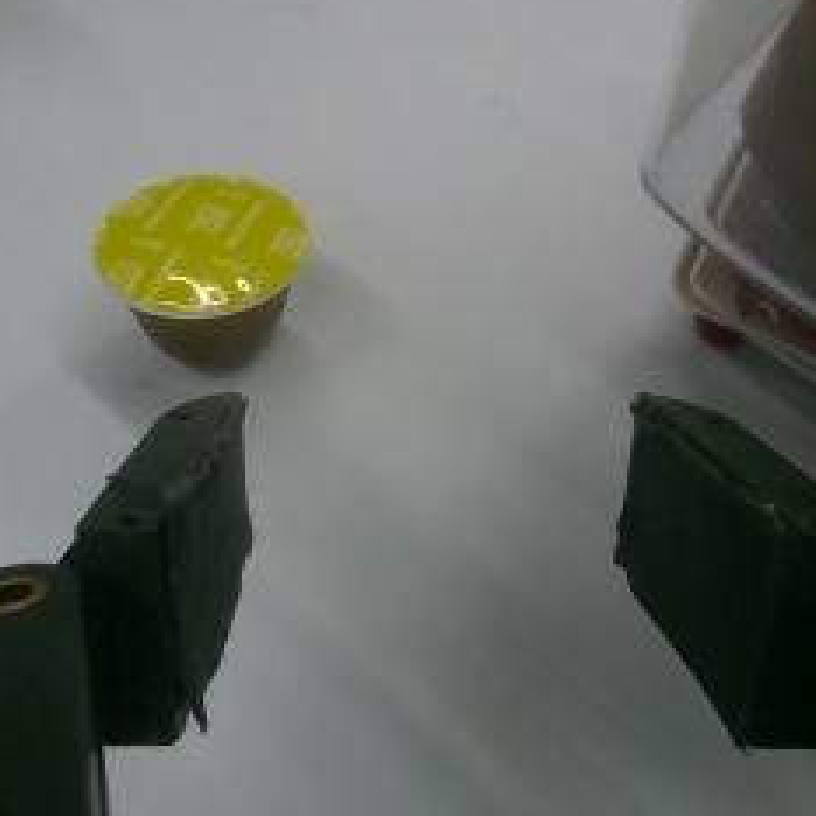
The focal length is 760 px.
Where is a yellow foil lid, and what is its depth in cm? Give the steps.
Pixel: (201, 246)
Opposite edges: (96, 246), (306, 246)
Size in the image = 306 − 96 = 210 px
Real size ≈ 5.1 cm
Depth = focal length × real size / size in the image = 760 × 5.1 / 210 = 18.5 cm
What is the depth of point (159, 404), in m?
0.201
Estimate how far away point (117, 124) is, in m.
0.279
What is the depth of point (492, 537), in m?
0.181
